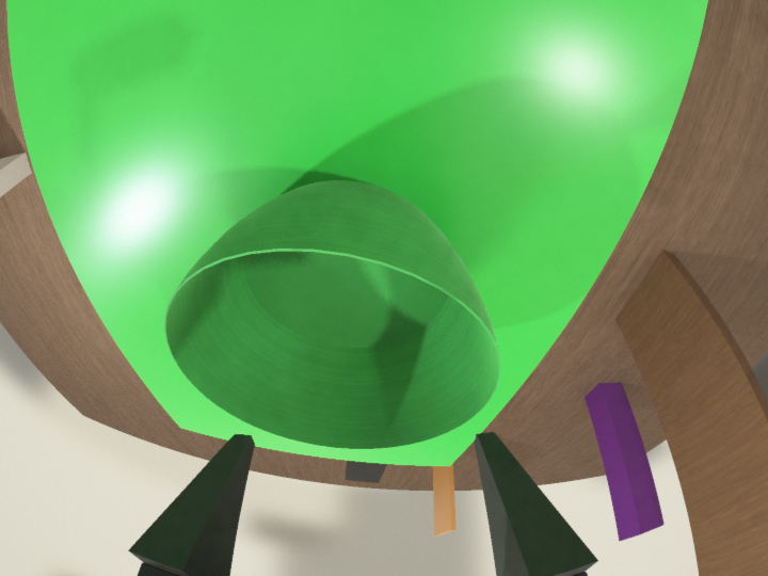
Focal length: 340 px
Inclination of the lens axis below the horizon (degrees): 48
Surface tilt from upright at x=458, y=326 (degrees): 14
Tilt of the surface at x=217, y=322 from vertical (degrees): 10
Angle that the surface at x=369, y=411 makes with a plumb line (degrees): 7
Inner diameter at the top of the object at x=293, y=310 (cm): 18.5
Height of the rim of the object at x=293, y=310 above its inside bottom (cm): 8.8
